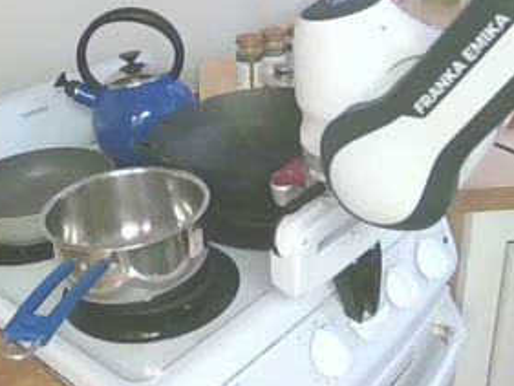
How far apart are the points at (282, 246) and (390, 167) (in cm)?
18.1
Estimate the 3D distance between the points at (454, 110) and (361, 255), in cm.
29.3
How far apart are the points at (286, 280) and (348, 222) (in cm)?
7.9
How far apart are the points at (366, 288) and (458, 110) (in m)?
0.334
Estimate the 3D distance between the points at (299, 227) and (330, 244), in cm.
4.4
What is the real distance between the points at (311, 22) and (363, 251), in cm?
24.2
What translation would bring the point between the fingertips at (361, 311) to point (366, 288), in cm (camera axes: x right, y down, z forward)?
-0.1, -3.2, -2.9
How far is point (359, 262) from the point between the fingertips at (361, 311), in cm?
8.2
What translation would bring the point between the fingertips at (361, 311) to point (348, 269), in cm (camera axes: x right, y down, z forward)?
-2.6, -5.7, -5.8
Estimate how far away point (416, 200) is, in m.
0.476
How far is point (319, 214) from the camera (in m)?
0.632
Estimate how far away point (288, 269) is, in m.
0.636
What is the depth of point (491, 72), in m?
0.420
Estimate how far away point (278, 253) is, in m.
0.640
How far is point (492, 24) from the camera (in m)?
0.409
